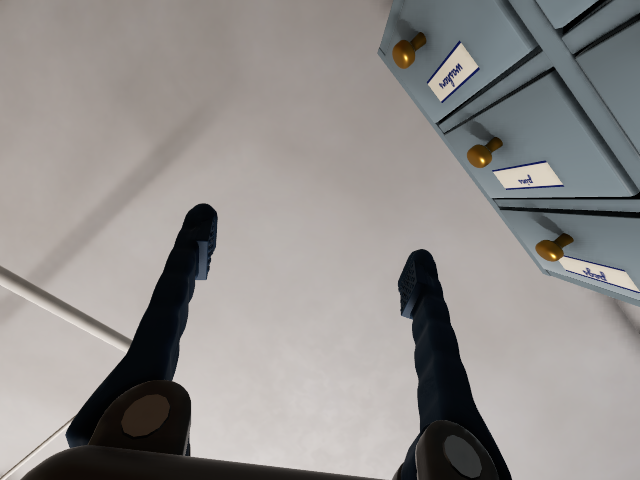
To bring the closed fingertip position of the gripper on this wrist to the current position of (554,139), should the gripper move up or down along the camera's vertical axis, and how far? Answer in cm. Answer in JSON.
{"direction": "up", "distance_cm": 6.5}

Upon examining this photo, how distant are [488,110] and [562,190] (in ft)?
0.243

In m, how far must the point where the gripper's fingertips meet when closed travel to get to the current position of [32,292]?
0.307

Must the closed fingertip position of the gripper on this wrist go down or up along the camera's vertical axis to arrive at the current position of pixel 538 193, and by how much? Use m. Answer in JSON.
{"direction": "up", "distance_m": 0.041}

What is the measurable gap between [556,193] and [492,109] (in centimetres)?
7.5

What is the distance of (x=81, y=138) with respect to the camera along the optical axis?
0.527 metres

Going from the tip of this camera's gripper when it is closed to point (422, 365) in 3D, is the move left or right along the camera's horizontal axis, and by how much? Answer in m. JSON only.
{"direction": "right", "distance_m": 0.047}

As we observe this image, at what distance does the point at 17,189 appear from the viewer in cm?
55.1

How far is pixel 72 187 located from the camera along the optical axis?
543 mm

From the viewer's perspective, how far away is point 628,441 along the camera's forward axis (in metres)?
0.559

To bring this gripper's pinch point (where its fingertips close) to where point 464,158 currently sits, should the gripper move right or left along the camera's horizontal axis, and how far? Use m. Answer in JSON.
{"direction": "right", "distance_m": 0.146}

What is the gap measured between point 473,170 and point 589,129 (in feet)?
0.405

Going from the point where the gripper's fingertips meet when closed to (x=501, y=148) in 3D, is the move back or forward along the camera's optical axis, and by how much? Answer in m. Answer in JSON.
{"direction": "forward", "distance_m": 0.025}

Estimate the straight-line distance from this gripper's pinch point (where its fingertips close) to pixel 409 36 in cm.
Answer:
18.0

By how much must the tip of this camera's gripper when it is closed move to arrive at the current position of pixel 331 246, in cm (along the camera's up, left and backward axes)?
(-0.8, -2.8, -35.5)

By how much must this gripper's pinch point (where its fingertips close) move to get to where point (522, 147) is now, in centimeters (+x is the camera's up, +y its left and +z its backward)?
(6.9, -14.5, -0.6)

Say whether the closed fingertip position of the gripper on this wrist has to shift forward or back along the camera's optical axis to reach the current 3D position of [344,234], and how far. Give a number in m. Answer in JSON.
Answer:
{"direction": "forward", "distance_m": 0.350}

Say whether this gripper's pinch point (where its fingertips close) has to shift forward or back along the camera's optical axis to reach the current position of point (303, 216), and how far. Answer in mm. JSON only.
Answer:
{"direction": "forward", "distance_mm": 349}

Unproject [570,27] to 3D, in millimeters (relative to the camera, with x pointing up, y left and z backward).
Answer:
(96, -114, -119)

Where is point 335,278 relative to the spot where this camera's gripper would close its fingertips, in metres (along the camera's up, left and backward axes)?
(-0.074, -0.036, -0.364)
